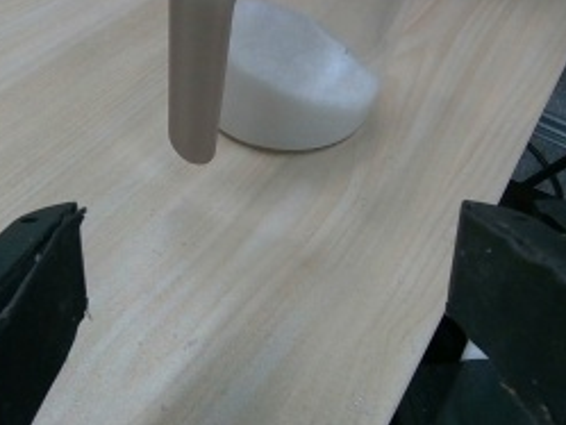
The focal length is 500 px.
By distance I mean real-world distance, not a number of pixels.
The distance from pixel x=510, y=271 to pixel x=78, y=114 is 17.2 centimeters.
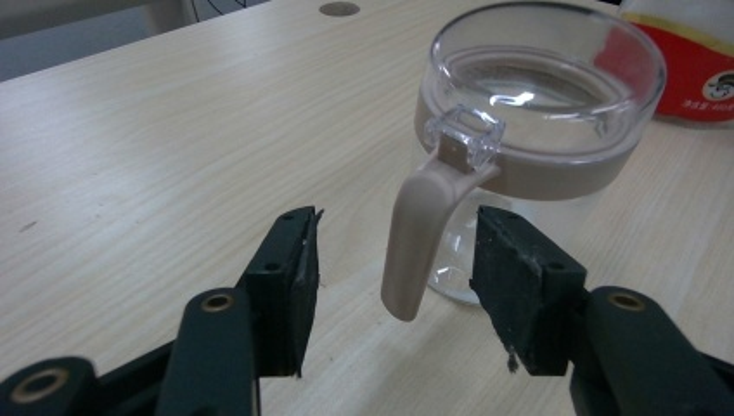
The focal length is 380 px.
The distance from pixel x=241, y=290 to pixel x=414, y=141 is 21.6 centimeters.
